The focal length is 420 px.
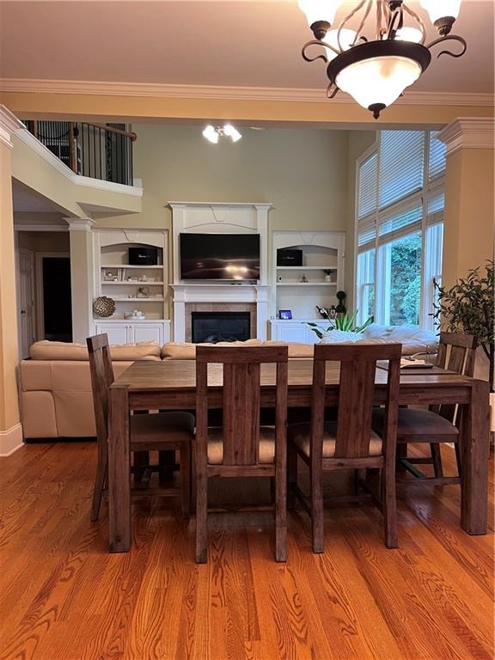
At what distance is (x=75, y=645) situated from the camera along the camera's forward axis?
1.51m

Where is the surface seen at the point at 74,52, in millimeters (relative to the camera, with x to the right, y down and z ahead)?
(-1197, -1916, 2934)

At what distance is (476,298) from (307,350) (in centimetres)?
138

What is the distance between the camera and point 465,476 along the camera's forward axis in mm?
2271

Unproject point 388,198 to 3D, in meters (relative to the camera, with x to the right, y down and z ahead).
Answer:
(2.08, -1.93, 6.24)

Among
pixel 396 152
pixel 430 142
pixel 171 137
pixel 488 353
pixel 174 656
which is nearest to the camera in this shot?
pixel 174 656

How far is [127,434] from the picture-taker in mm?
2064

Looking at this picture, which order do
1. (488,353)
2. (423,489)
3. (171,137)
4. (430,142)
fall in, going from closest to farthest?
1. (423,489)
2. (488,353)
3. (430,142)
4. (171,137)

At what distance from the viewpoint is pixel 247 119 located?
11.5 feet

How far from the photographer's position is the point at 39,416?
3.58 m

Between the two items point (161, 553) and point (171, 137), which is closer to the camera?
point (161, 553)

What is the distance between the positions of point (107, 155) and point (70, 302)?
3728 mm

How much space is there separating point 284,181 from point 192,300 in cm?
282

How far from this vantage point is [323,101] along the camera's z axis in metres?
3.50

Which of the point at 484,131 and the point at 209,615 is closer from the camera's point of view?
the point at 209,615

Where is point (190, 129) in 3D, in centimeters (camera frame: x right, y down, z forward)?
(-106, -373, 788)

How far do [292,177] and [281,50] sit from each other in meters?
5.25

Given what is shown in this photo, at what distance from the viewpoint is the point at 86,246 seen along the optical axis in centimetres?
725

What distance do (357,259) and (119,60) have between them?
17.8 feet

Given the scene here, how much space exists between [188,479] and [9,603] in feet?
3.12

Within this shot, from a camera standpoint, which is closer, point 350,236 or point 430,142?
point 430,142

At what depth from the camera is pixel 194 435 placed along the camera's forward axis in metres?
2.29

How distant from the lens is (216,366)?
268 centimetres
